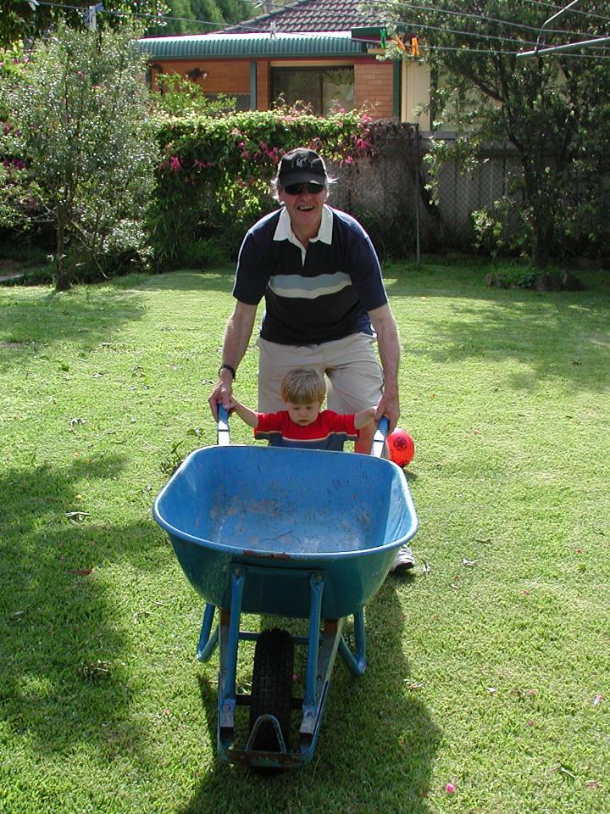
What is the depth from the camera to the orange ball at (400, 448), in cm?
538.3
